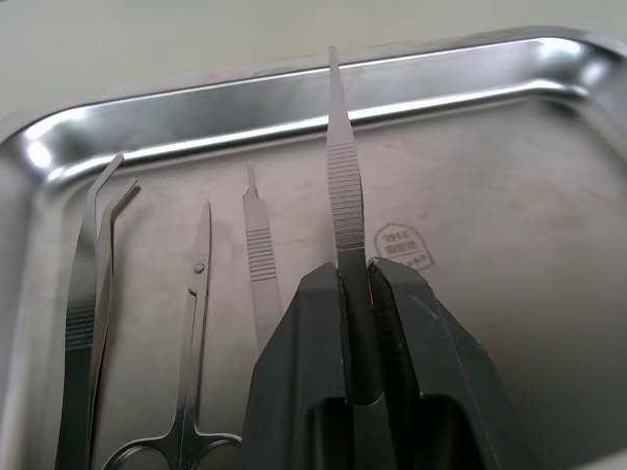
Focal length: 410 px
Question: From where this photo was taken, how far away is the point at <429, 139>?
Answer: About 19.3 centimetres

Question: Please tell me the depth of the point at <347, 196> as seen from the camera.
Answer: About 9.3 centimetres

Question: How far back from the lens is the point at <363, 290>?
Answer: About 8.9 centimetres

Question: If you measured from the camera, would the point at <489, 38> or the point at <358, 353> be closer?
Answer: The point at <358, 353>

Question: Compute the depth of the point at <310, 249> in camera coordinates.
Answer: About 15.4 centimetres

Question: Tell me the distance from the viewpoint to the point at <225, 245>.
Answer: About 15.5 centimetres

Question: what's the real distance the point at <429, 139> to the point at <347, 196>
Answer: About 11.7 centimetres

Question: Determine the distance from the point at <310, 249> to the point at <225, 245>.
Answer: About 3.2 centimetres

